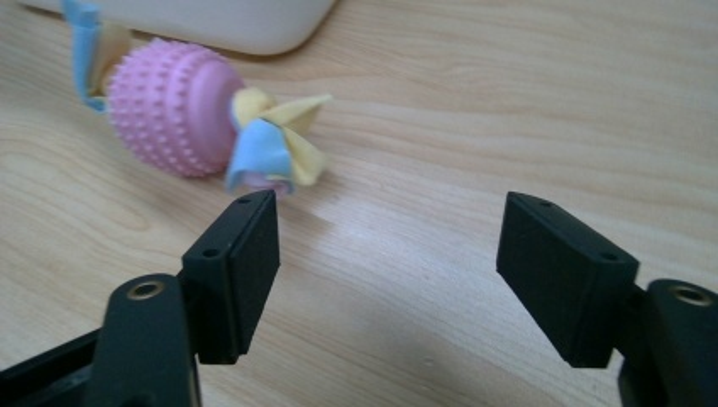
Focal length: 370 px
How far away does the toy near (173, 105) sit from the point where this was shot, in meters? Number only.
0.136

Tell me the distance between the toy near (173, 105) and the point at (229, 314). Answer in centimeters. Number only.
9.8

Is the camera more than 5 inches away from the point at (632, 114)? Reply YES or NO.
YES

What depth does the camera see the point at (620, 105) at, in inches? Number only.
7.6

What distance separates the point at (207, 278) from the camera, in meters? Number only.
0.068

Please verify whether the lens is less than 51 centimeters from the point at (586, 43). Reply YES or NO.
YES

